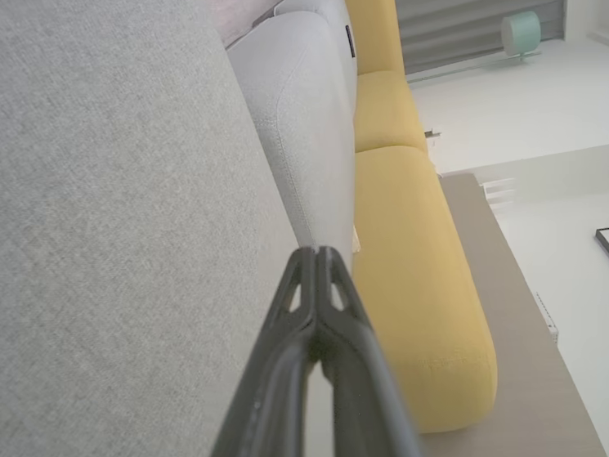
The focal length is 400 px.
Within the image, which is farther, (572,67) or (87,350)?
(572,67)

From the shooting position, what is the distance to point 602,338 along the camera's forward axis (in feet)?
4.528

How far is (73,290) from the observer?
165 millimetres

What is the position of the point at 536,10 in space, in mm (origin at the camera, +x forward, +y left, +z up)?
(3262, -1979, 1865)

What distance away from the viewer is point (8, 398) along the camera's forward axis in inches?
5.33

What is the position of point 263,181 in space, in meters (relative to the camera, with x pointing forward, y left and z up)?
(0.408, 0.041, 0.048)

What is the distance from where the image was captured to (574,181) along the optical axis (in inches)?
77.27

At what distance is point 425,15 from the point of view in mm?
3382

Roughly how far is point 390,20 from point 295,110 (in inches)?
91.82

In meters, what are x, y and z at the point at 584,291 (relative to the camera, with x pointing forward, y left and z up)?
(1.554, -1.127, -0.253)

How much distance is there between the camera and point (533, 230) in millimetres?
1916

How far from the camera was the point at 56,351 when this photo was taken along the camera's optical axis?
154mm

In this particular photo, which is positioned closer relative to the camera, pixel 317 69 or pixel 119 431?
pixel 119 431

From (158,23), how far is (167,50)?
0.017 m

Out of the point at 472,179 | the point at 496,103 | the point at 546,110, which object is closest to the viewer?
the point at 472,179

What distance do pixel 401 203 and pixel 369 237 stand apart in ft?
0.708

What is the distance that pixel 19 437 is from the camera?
0.451ft

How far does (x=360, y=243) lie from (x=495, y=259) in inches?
23.60

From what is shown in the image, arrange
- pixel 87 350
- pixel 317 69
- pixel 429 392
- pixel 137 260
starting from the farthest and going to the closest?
pixel 317 69 > pixel 429 392 > pixel 137 260 > pixel 87 350

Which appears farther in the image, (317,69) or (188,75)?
(317,69)

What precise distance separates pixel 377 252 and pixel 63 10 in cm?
107.2

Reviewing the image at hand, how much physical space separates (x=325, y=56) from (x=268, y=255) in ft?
3.221

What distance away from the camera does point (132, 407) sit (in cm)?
18.5
